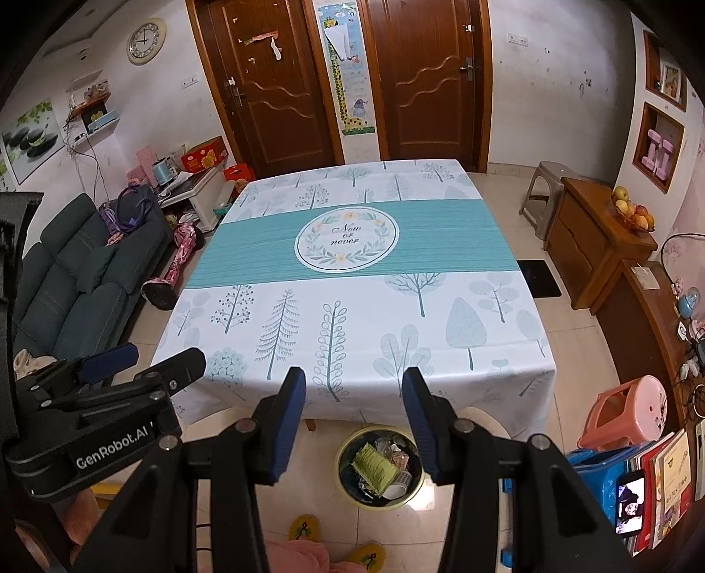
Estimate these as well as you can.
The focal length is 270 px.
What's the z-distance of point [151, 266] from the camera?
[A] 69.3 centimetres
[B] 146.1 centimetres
[B]

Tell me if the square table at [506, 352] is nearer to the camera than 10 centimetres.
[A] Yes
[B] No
[B]

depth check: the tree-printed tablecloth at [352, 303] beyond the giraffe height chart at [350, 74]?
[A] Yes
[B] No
[B]

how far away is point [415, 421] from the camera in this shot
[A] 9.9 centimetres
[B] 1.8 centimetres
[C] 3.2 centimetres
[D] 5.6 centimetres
[A]

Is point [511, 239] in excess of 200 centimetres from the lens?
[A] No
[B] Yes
[A]

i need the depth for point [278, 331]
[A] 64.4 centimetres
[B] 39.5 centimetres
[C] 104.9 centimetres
[B]

